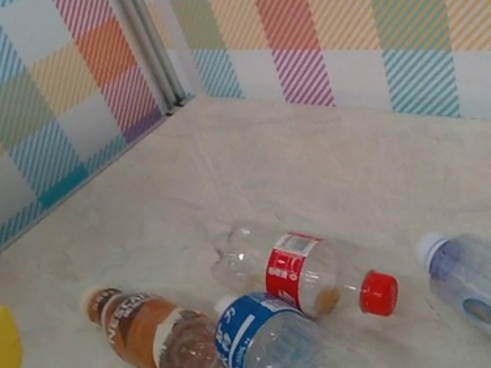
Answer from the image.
From this camera angle, which side of the brown bottle located at 168,339 should you search to find the blue-labelled bottle located at 490,287: right or left?
right
To stop the blue-labelled bottle located at 490,287 from being pushed sideways into the brown bottle located at 168,339, which side of the blue-labelled bottle located at 490,287 should a stopper go on, right or left, as the camera sees it?
left
